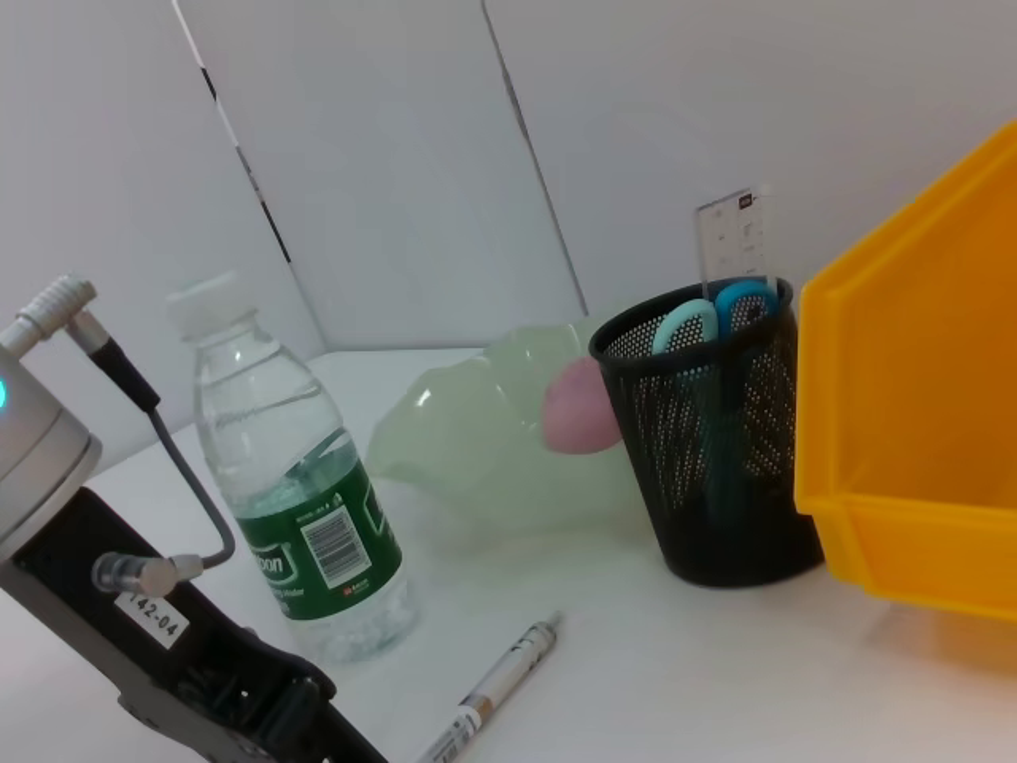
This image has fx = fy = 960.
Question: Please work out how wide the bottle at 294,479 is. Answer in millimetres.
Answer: 58mm

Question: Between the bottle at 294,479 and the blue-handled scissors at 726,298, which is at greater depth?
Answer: the bottle

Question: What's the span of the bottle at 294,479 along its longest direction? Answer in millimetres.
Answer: 175mm

